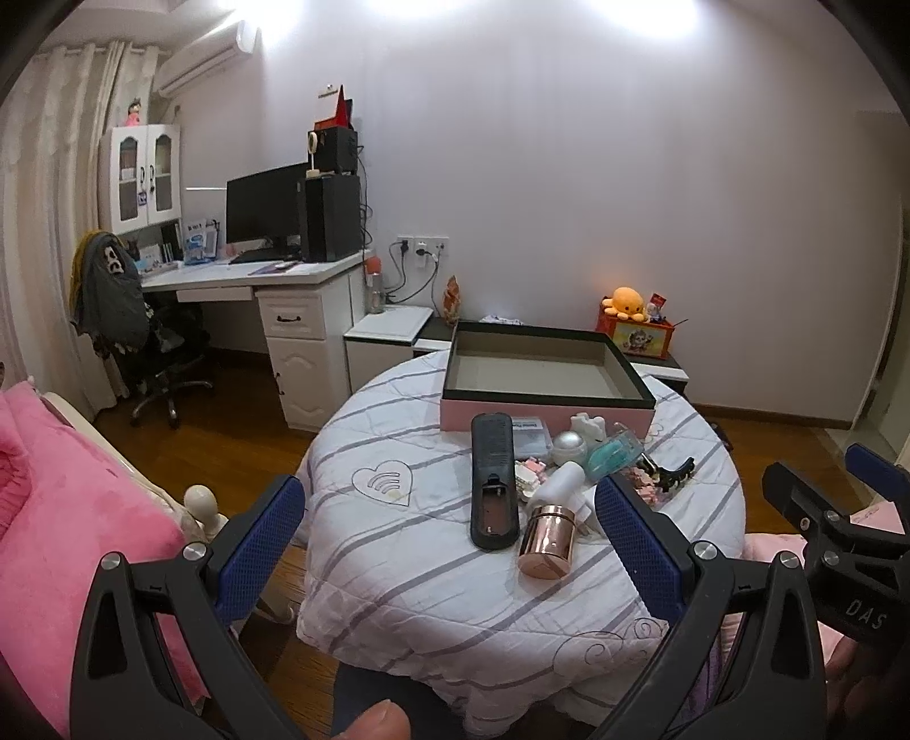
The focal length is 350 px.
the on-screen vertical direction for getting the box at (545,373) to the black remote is down
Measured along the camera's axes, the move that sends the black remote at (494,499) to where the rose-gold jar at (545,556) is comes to 3.3 cm right, 2.6 cm down and 7.1 cm back.
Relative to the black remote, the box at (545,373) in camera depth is farther.
